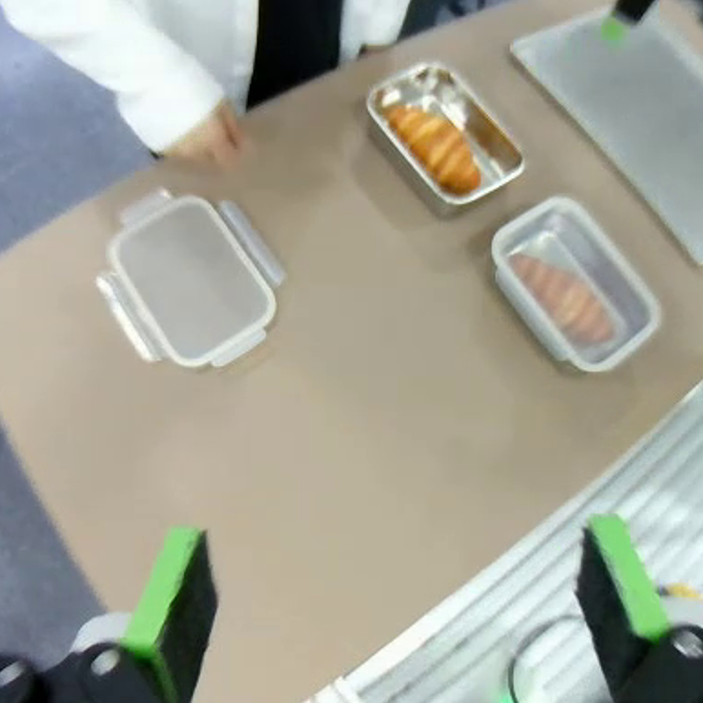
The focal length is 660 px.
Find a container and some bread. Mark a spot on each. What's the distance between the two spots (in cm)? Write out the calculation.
Container: pixel (556, 232), depth ≈ 76.4 cm
Bread: pixel (427, 135), depth ≈ 74.8 cm
Gap across the image ≈ 19.1 cm
Depth gap = 76.4 − 74.8 = 1.6 cm
Distance = √(gap across the image² + depth gap²) = √(19.1² + 1.6²) = 19.2 cm
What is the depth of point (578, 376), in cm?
73.3
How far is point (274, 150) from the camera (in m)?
0.76
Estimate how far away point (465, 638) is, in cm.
76.0
